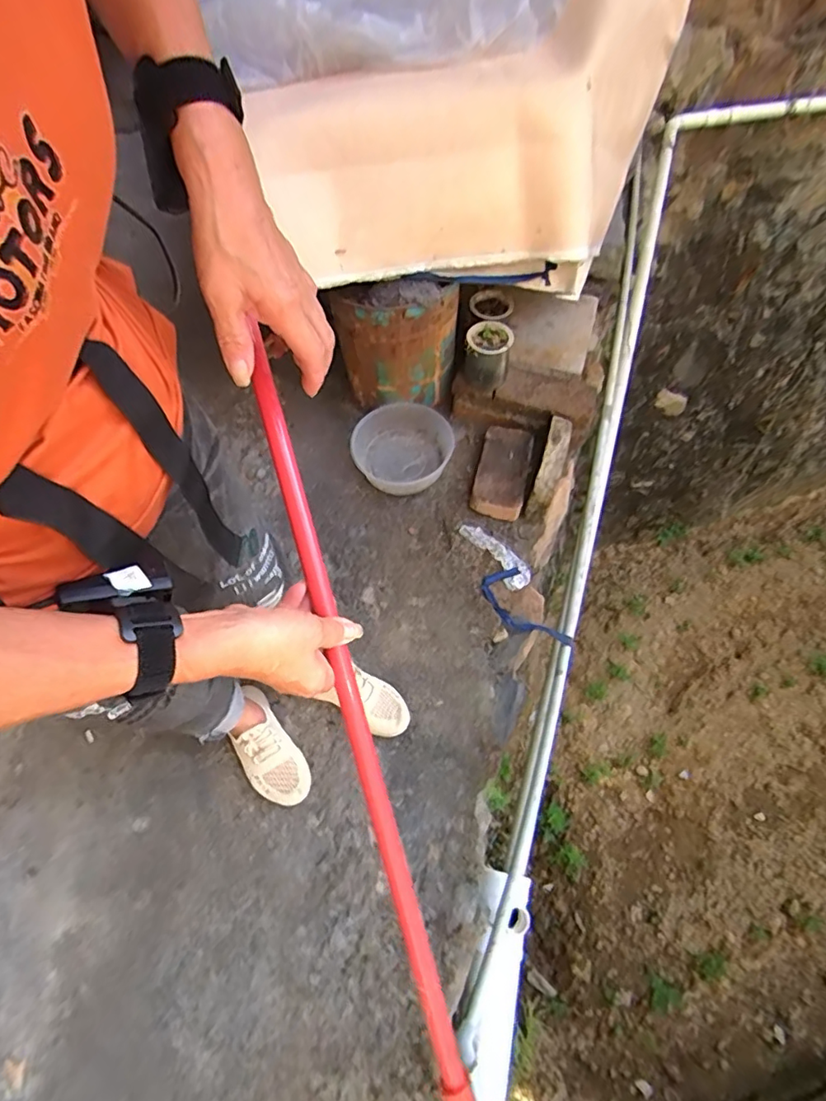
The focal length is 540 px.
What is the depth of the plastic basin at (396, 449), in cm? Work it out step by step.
Edge pixels: (349, 447), (454, 447)
Actual size ≈ 25.6 cm
Size in pixels = 454 − 349 = 105 px
Depth = focal length × actual size / size in pixels = 540 × 25.6 / 105 = 131.7 cm
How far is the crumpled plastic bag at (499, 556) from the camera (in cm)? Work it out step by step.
Edge pixels: (462, 523), (521, 590)
Actual size ≈ 20.0 cm
Size in pixels = √((521 − 462)² + (590 − 523)²) = 89 px
Depth = focal length × actual size / size in pixels = 540 × 20.0 / 89 = 121.3 cm
